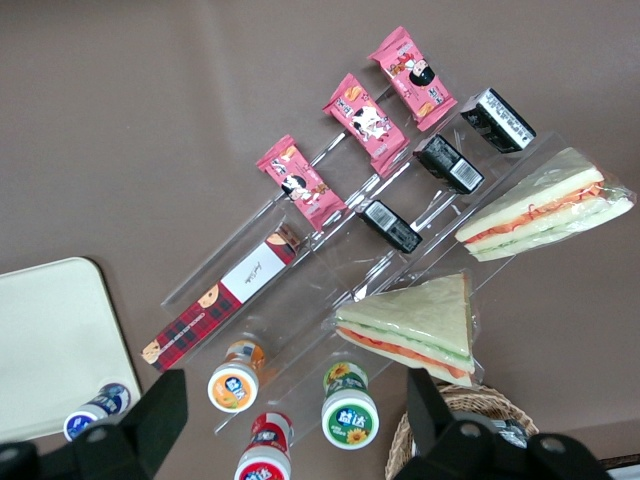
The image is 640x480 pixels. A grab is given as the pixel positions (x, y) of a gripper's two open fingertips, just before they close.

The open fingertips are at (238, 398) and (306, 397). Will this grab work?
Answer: No

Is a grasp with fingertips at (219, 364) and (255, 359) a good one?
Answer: No

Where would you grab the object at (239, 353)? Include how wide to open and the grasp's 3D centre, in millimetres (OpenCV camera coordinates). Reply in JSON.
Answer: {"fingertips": [[208, 364], [267, 390]], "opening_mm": 76, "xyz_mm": [-103, 163, 458]}

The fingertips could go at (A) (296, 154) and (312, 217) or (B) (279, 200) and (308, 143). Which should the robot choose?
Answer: B

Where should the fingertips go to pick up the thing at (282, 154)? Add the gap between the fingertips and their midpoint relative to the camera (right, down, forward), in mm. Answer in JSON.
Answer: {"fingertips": [[284, 200], [322, 167]], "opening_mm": 69, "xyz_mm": [-29, -77, 530]}

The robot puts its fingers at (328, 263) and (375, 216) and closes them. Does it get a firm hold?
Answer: No

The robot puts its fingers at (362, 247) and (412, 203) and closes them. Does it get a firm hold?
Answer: Yes

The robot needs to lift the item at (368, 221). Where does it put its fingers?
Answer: [[372, 241], [401, 208]]

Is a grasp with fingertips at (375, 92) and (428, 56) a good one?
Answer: Yes

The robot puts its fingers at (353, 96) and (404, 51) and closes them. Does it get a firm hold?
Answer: No

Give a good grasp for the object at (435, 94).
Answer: [[385, 109], [436, 66]]

